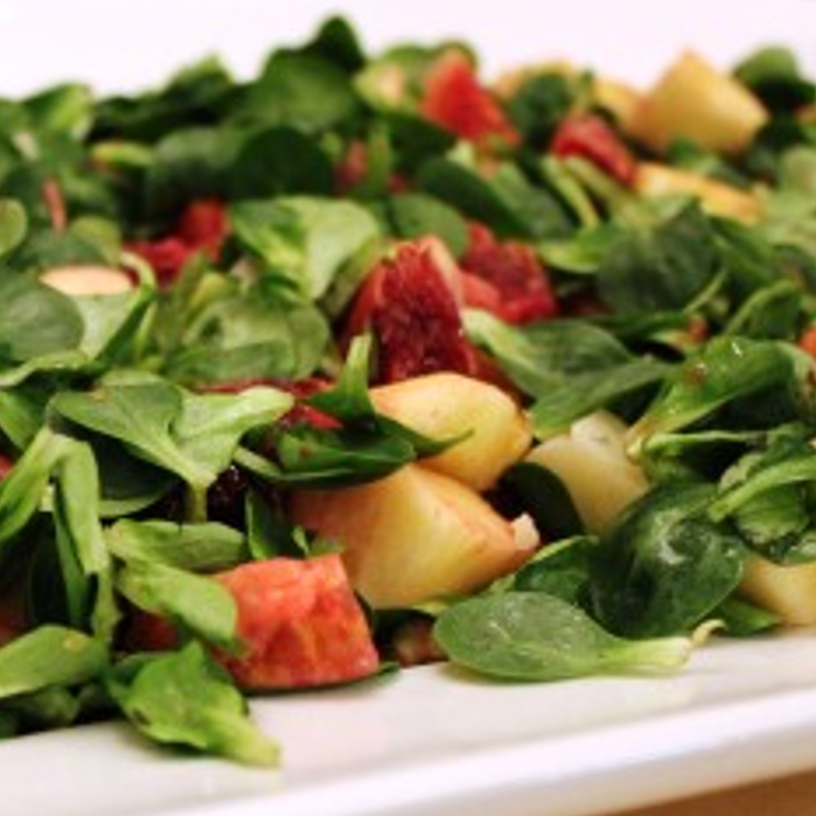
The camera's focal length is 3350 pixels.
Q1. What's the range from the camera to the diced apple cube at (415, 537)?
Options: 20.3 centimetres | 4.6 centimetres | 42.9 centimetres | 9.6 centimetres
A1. 42.9 centimetres

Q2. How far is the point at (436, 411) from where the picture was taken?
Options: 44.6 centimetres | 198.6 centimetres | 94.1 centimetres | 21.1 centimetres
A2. 44.6 centimetres

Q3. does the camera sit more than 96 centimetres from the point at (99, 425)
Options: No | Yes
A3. No

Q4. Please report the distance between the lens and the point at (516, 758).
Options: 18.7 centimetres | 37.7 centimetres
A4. 37.7 centimetres

